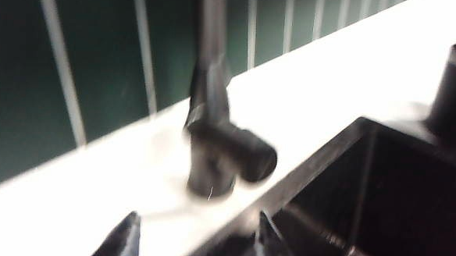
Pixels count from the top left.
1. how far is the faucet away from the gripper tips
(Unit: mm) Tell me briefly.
Around 191 mm, I'd say.
